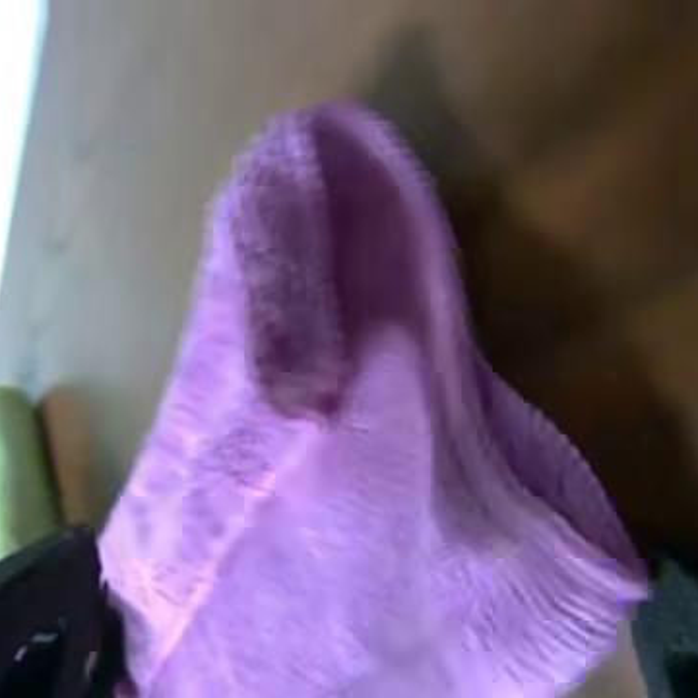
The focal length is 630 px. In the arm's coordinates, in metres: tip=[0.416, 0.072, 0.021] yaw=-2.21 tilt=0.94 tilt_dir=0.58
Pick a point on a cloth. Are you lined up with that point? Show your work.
Cloth: at (365, 545)
Spot straight below the gripper: (455, 540)
Error right in the picture ≈ -0.026 m
Error up in the picture ≈ -0.010 m
Picture right, in the arm's axes = (cos(yaw), sin(yaw)) = (cos(-2.21), sin(-2.21)) = (-0.597, -0.803)
Picture up, in the arm's axes = (-sin(yaw), cos(yaw)) = (0.803, -0.597)
Move = error right × picture right + error up × picture up = -0.026 × (-0.597, -0.803) + (-0.010) × (0.803, -0.597) = (0.007, 0.027) m
Target = tip + move = (0.416, 0.072) + (0.007, 0.027) = (0.423, 0.099) m
Distance to move = √(0.007² + 0.027²) = 0.028 m
Lined up (within 0.02 m)? 0.028 ≥ 0.02, so no
